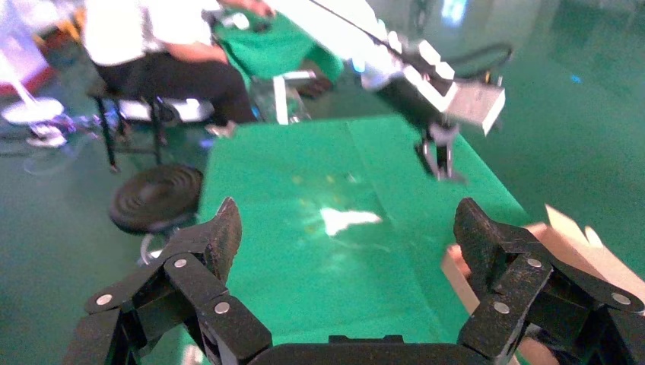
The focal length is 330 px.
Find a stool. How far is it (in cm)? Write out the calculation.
Pixel: (155, 201)
Edge pixels: (126, 231), (192, 169)
Apparent size = √((192 − 126)² + (231 − 169)²) = 91 px
Actual size ≈ 29.7 cm
Distance from the camera = focal length × actual size / apparent size = 330 × 29.7 / 91 = 107.7 cm
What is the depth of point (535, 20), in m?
3.467
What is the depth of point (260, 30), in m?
1.619
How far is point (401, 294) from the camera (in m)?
0.489
